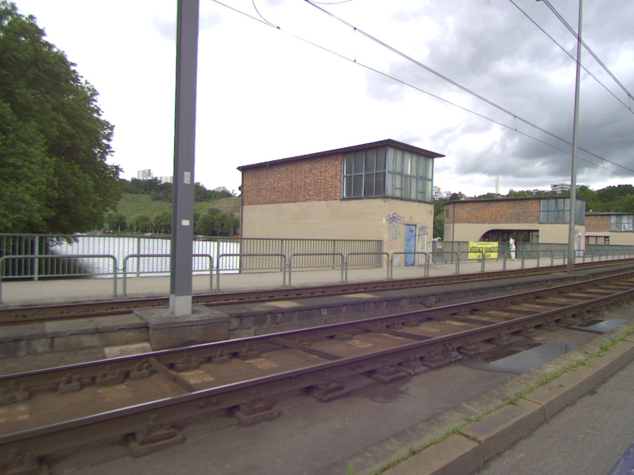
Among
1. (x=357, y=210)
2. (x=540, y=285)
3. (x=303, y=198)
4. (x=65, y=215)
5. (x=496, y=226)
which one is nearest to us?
(x=540, y=285)

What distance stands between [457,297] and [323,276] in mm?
5460

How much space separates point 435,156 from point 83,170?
45134 millimetres

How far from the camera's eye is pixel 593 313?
7587 millimetres

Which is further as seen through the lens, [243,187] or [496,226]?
[496,226]

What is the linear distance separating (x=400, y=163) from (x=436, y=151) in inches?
94.5

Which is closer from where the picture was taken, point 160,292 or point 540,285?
point 160,292

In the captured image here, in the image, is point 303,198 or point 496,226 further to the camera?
point 496,226

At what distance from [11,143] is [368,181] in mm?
26604

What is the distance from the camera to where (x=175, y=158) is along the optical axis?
18.7 feet

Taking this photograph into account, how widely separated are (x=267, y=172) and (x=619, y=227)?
55.2 meters

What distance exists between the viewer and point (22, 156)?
2495 centimetres

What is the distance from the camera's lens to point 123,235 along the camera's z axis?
1194 cm

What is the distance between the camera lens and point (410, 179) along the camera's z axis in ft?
64.4

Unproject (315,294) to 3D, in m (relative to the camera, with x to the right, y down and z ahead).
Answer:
(-0.04, 1.12, 8.37)

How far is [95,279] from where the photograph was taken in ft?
37.2

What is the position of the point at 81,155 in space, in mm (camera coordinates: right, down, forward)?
(-25490, -8579, 44733)

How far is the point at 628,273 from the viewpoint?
1566cm

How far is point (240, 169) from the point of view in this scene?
27773 millimetres

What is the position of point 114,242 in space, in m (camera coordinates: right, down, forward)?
(-5.73, 0.13, 11.71)

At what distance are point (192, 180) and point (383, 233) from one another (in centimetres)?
1373

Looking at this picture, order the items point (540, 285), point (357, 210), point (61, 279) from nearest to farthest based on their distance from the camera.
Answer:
point (61, 279) → point (540, 285) → point (357, 210)

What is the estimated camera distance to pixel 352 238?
19.9 meters
